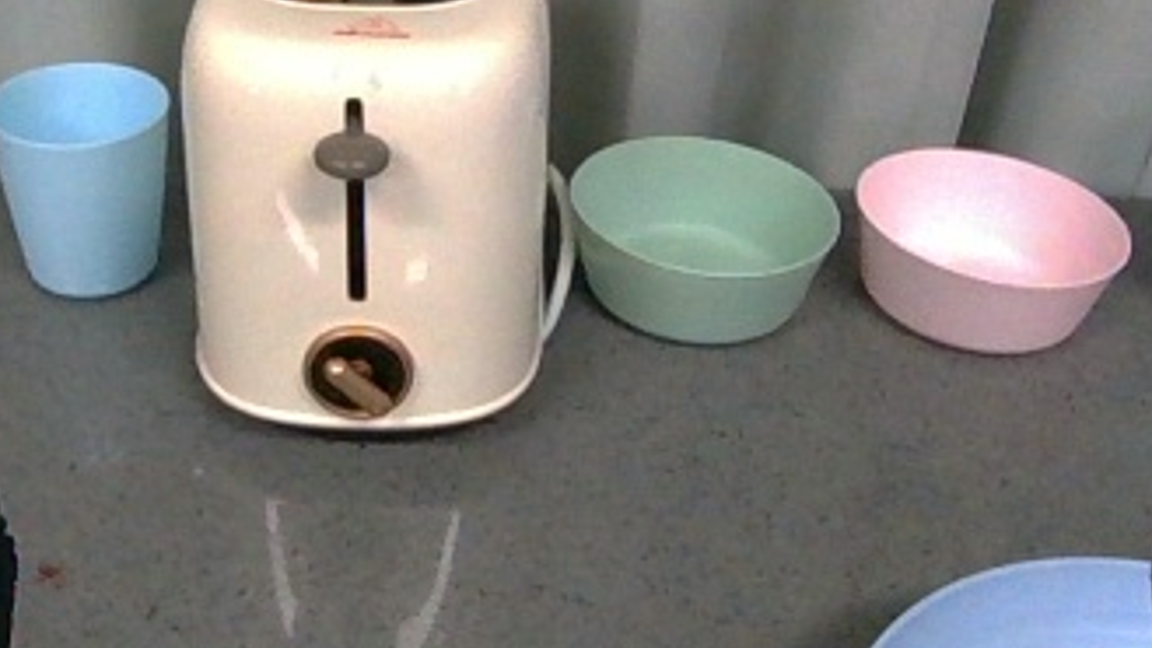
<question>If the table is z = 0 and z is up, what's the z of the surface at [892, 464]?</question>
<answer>roughly 0 mm</answer>
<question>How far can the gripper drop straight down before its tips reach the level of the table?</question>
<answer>roughly 278 mm</answer>
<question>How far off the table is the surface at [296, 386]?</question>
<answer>roughly 37 mm</answer>
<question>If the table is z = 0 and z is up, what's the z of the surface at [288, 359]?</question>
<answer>roughly 47 mm</answer>
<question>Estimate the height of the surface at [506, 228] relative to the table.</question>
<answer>roughly 97 mm</answer>
